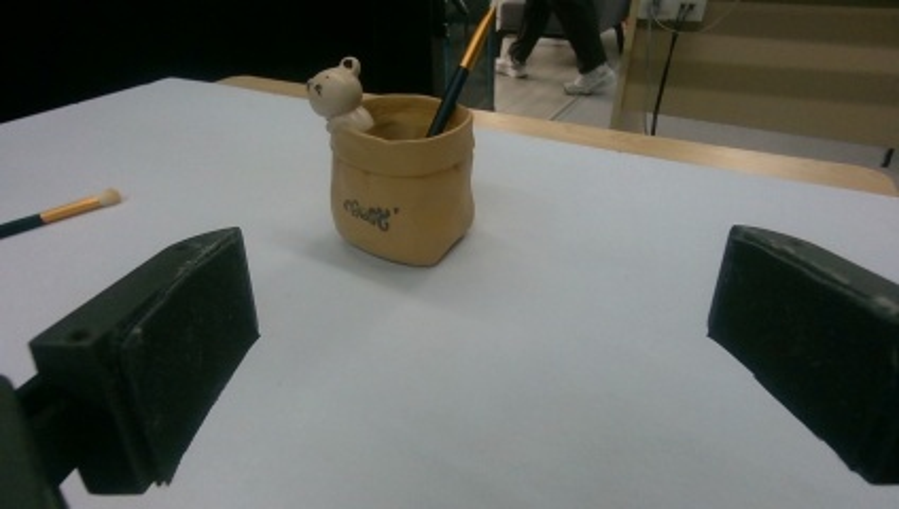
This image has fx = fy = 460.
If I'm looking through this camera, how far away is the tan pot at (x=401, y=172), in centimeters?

22.9 cm

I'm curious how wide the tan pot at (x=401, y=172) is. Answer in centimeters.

7.5 cm

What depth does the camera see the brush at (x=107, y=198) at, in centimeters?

33.4 cm

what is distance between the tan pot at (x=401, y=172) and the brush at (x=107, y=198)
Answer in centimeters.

25.0 cm

